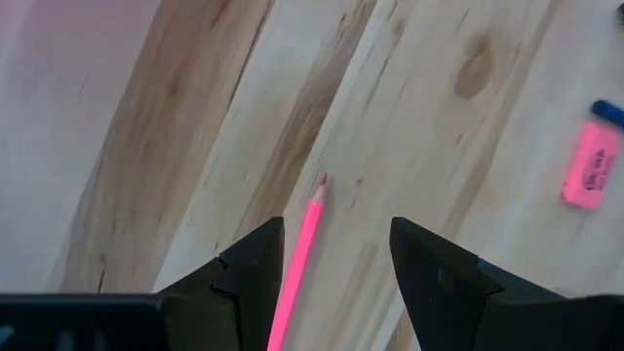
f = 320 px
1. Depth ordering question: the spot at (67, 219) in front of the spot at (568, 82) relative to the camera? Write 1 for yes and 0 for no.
1
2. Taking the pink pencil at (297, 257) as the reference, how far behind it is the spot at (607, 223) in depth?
About 0.037m.
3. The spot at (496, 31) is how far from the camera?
About 0.170m.
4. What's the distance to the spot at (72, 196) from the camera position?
About 0.143m.
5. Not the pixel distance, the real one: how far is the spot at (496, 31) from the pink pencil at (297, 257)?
About 0.162m.
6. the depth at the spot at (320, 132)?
About 0.160m.
